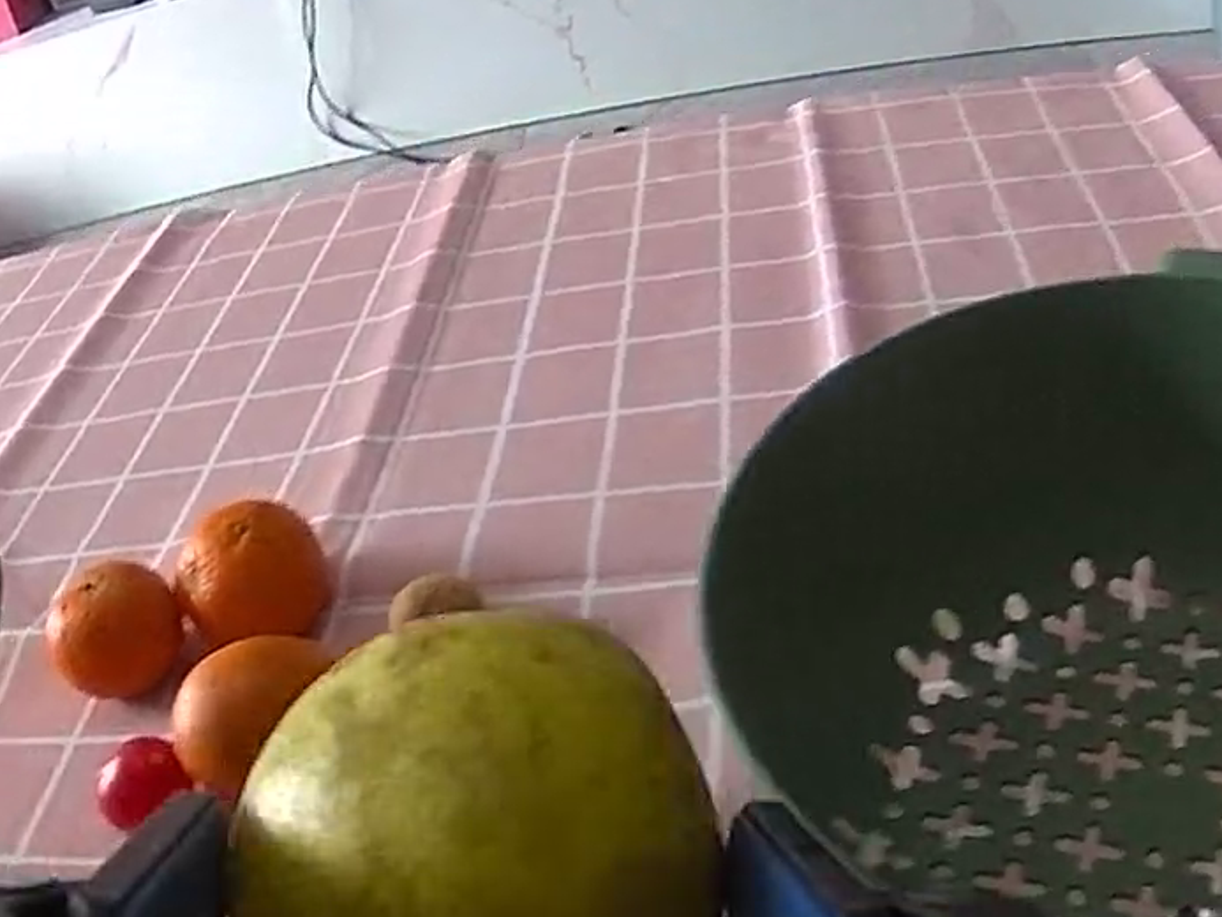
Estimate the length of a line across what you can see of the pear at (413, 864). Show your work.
Real size ≈ 4.7 cm
Edge pixels: (228, 864), (722, 864)
Size in pixels = 722 - 228 = 494 px
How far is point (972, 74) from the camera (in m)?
1.599
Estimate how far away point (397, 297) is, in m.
0.562
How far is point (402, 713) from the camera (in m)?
0.121
